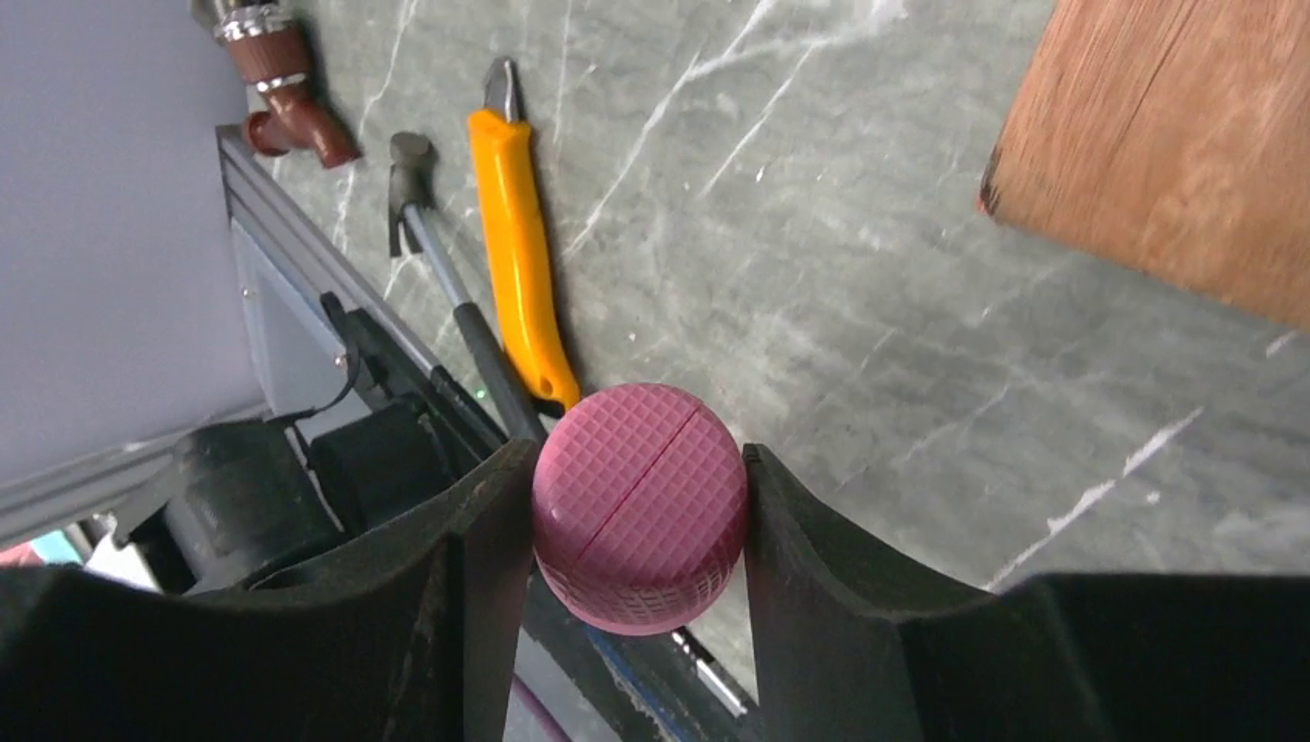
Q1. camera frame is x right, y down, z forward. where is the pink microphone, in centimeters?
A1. (-0.5, 2.0, 11.6)

